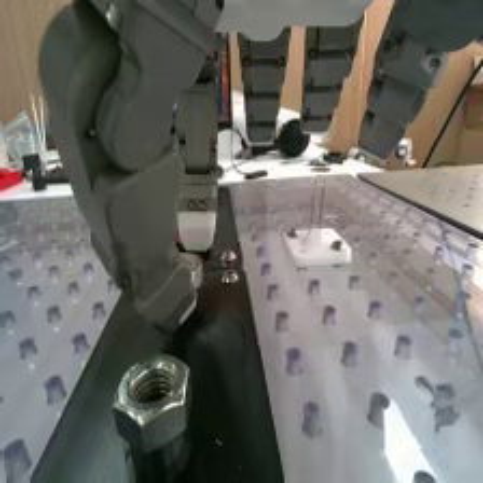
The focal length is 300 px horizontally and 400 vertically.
width of the hex nut at (160, 410) (millimetres)? Answer in a sentence. -> I'd put it at 18 mm.
Please tell me the depth of the hex nut at (160, 410) as seen from the camera. Answer in millimetres. Answer in a sentence. -> It's 73 mm away.
